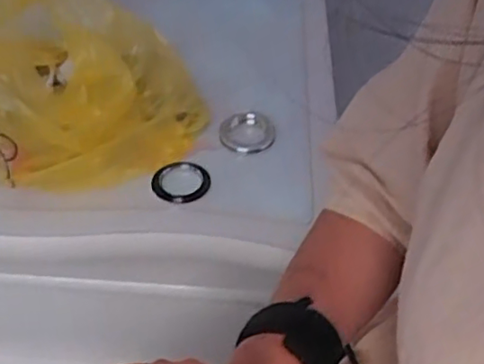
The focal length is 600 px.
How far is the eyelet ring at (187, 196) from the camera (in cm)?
65.5
